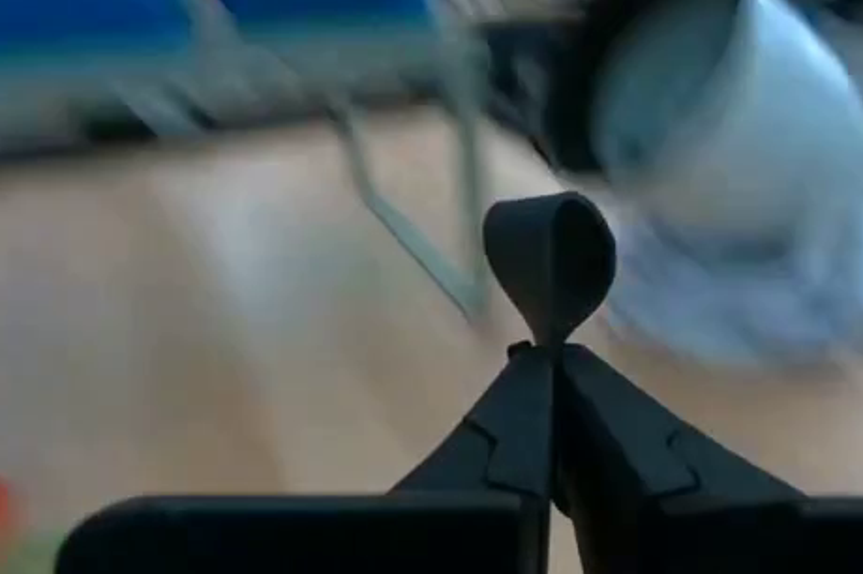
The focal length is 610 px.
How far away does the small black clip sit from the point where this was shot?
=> 4 in
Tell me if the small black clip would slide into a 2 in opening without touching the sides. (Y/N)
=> Y
